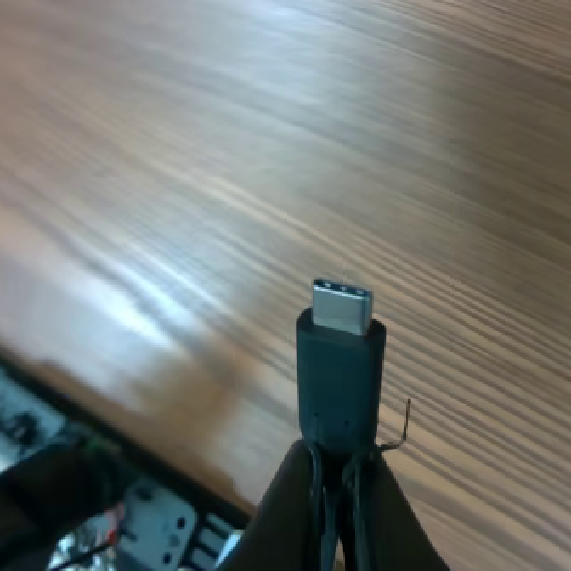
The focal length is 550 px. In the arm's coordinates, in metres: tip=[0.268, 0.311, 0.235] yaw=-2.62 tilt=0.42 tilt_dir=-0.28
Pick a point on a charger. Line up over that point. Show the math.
Charger: pixel (342, 367)
Where the gripper would land: (460, 269)
Offset right in the picture ≈ 0.006 m (as if seen from straight overhead; perspective puts the point's pixel left of the landing spot)
Offset up in the picture ≈ 0.022 m (as if seen from straight overhead; perspective puts the point's pixel below the landing spot)
Picture right, in the arm's axes = (cos(yaw), sin(yaw)) = (cos(-2.62), sin(-2.62)) = (-0.867, -0.498)
Picture up, in the arm's axes = (-sin(yaw), cos(yaw)) = (0.498, -0.867)
Move = offset right × picture right + offset up × picture up = 0.006 × (-0.867, -0.498) + 0.022 × (0.498, -0.867) = (0.006, -0.022) m
Target = tip + move = (0.268, 0.311) + (0.006, -0.022) = (0.274, 0.289) m
Distance to move = √(0.006² + (-0.022)²) = 0.023 m
Lined up before moving (within 0.02 m)? 0.023 ≥ 0.02, so no
